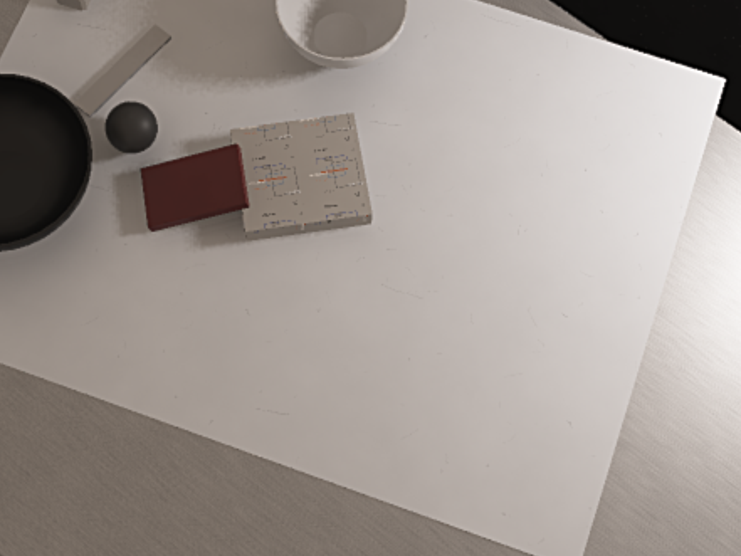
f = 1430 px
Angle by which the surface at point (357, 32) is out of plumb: 89 degrees
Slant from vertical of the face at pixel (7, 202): 90 degrees
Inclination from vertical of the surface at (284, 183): 90 degrees
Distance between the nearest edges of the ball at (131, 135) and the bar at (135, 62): 2.4 centimeters
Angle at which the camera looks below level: 68 degrees
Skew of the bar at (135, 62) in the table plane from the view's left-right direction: 50 degrees
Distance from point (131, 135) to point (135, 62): 9.1 centimeters
